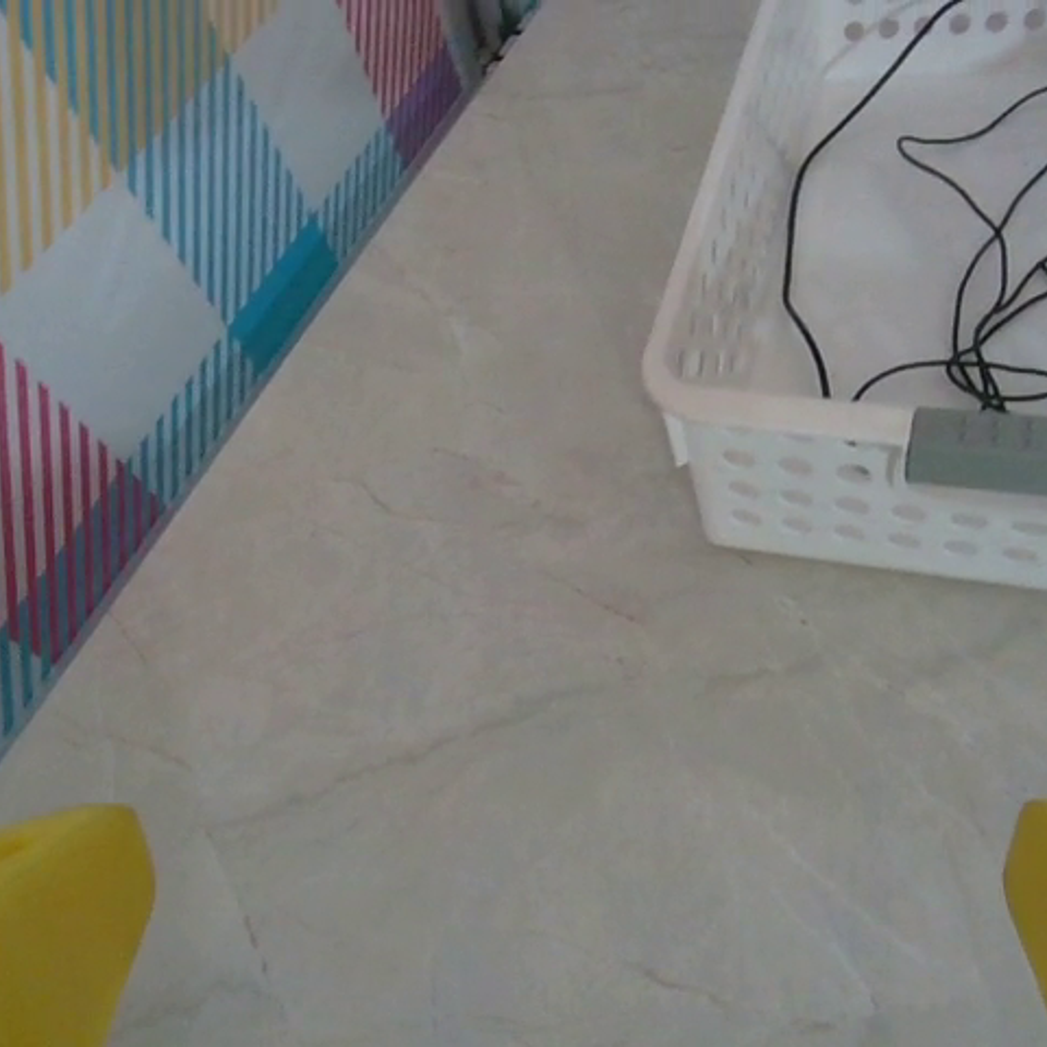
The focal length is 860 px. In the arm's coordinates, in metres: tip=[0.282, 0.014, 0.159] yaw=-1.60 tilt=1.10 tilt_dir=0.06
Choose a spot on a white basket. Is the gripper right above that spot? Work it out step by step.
White basket: pixel (797, 470)
Going straight down, the gripper lands at: (682, 1018)
Error right in the picture ≈ 0.044 m
Error up in the picture ≈ 0.112 m
Picture right, in the arm's axes = (cos(yaw), sin(yaw)) = (cos(-1.60), sin(-1.60)) = (-0.029, -1.000)
Picture up, in the arm's axes = (-sin(yaw), cos(yaw)) = (1.000, -0.029)
Move = error right · picture right + error up · picture up = 0.044 · (-0.029, -1.000) + 0.112 · (1.000, -0.029) = (0.111, -0.047) m
New position = tip + move = (0.282, 0.014) + (0.111, -0.047) = (0.393, -0.033) m
Length of the move = √(0.111² + (-0.047)²) = 0.121 m
Lined up (within 0.02 m)? 0.121 ≥ 0.02, so no
